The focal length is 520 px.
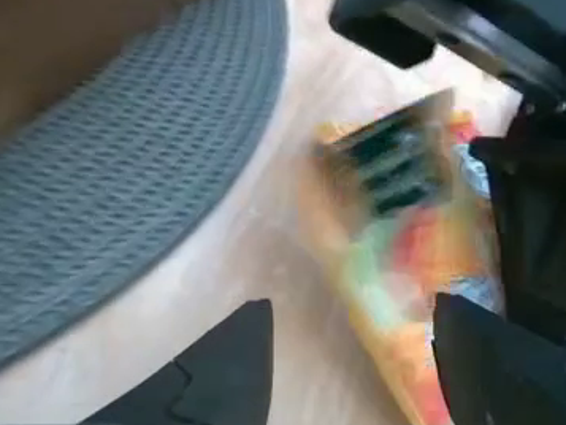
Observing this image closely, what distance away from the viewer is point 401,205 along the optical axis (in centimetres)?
15.2

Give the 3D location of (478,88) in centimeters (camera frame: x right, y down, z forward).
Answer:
(8.8, -5.6, 22.9)

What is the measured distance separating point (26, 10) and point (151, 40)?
6.1 cm

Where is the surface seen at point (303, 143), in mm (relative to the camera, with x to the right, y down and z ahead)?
(7, -23, 172)

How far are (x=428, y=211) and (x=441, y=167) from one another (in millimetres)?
15

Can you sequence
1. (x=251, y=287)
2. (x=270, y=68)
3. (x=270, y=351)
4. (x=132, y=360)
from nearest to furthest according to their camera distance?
(x=270, y=351) < (x=132, y=360) < (x=251, y=287) < (x=270, y=68)

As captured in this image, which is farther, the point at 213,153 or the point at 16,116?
the point at 213,153

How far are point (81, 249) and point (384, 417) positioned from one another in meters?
0.085

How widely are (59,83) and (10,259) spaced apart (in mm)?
52

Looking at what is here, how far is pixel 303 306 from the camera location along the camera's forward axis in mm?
137

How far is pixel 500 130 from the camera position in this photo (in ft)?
0.705

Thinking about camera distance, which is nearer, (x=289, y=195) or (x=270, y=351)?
(x=270, y=351)

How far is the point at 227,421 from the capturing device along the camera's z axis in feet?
0.218

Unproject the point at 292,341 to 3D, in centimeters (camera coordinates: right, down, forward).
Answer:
(0.3, 3.3, 13.0)

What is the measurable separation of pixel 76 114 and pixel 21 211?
0.035 m

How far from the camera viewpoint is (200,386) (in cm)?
6.7

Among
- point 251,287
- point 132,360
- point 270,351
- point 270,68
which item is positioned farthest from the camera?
point 270,68

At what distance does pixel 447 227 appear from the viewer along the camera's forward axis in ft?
0.484

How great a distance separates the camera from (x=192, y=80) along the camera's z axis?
0.560 feet

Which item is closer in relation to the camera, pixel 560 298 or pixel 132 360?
pixel 132 360

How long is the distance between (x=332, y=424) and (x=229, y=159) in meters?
0.080

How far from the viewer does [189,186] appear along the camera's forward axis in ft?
0.476

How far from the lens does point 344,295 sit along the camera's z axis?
14.2cm
